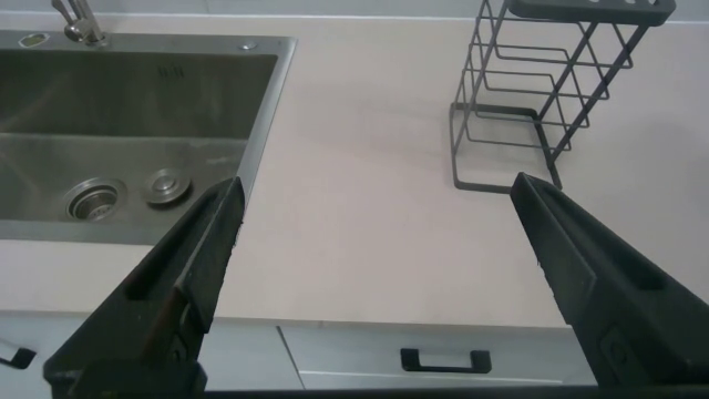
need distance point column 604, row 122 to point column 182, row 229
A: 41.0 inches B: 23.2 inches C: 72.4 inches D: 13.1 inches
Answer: B
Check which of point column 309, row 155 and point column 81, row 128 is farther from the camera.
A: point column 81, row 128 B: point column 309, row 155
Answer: A
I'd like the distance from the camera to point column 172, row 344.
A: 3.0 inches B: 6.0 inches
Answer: A
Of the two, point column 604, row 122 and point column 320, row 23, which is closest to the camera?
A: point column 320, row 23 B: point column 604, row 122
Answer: B
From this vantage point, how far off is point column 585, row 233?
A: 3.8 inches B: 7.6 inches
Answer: A
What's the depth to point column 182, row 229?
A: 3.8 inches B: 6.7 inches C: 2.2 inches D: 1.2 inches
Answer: A
